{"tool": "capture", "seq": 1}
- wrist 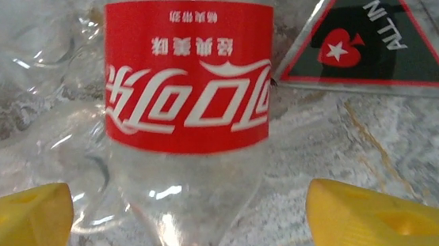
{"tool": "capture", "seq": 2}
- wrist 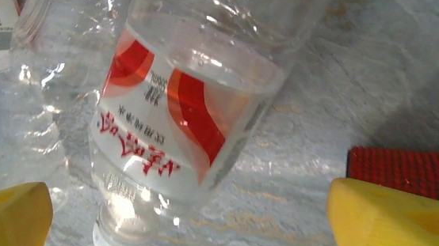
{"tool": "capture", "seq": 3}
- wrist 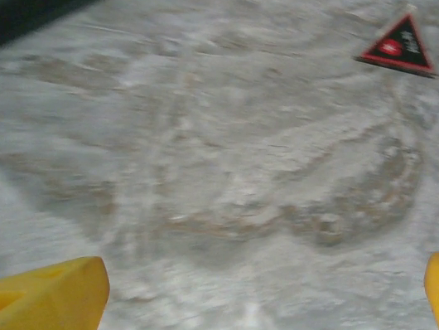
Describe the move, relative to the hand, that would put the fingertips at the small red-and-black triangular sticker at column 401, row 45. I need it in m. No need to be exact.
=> 0.12 right, 0.04 up, 0.21 forward
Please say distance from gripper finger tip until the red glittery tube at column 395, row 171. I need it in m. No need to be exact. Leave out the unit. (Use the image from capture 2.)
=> 0.07
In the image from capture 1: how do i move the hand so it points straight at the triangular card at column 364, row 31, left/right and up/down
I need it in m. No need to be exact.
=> 0.06 right, 0.04 up
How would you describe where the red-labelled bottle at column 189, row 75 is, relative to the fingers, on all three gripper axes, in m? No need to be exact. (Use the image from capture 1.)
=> 0.00 left, 0.04 up, 0.01 forward
